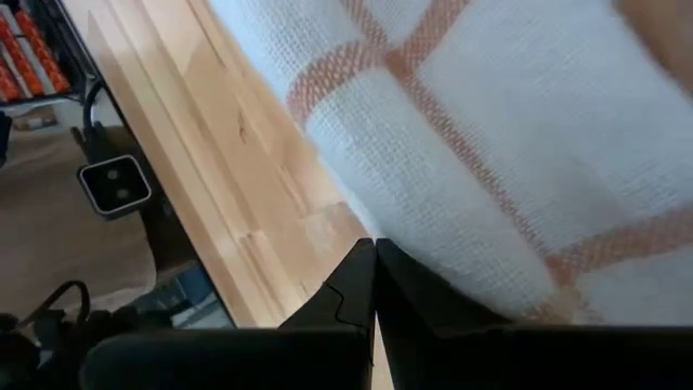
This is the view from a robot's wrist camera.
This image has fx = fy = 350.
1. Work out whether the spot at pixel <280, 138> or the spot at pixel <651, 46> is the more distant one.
the spot at pixel <280, 138>
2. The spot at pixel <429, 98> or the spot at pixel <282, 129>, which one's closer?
the spot at pixel <429, 98>
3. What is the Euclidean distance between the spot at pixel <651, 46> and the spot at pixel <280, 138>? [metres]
around 0.130 metres
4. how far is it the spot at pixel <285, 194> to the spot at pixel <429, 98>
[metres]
around 0.103 metres
